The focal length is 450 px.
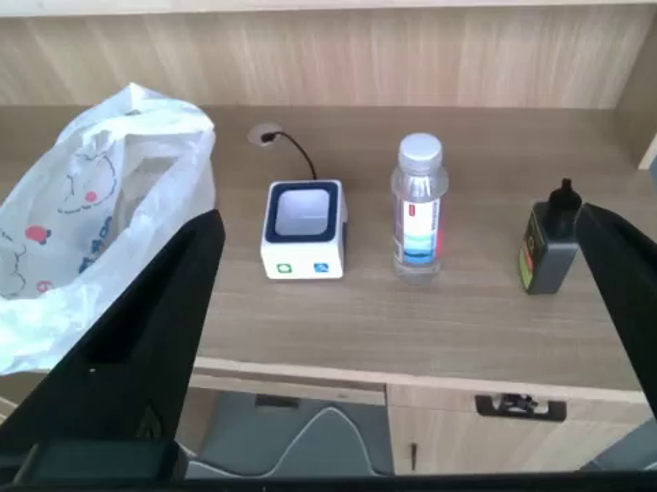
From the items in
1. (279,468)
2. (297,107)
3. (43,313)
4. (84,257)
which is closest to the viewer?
(43,313)

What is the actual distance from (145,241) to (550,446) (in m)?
0.657

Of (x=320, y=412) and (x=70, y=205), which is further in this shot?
(x=320, y=412)

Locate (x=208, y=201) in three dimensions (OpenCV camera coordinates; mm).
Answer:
(-160, -61, 615)

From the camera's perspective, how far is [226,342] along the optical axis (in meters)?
0.519

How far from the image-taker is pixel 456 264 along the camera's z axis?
0.543m

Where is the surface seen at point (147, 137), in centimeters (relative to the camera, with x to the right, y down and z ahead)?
(-24.1, -14.6, 61.1)

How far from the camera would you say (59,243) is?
0.550 metres

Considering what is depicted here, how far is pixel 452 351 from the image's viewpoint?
18.83 inches

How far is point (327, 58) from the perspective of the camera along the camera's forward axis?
0.707m

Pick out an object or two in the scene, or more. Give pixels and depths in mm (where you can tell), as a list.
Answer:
- white plastic shopping bag (77, 226): 573 mm
- white barcode scanner (304, 230): 523 mm
- clear water bottle (419, 205)
- small black bottle (552, 242): 415 mm

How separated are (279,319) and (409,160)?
9.79 inches

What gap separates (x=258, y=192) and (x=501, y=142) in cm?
38.2

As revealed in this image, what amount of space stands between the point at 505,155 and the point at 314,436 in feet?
2.763

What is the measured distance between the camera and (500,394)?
500mm

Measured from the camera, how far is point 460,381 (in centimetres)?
46.5

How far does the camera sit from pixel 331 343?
1.648 feet

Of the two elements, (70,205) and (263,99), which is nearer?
(70,205)
